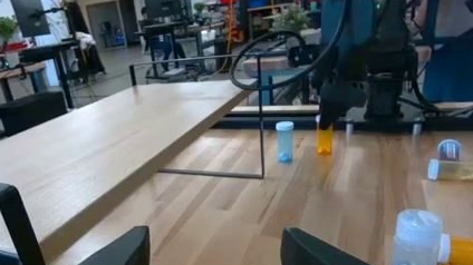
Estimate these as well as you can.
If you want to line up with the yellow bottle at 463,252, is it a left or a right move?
right

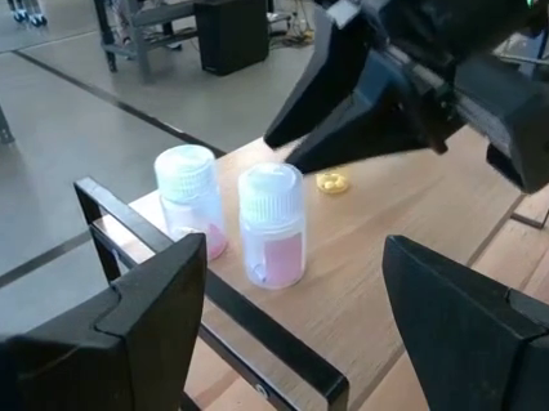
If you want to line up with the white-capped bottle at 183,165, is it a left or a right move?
left

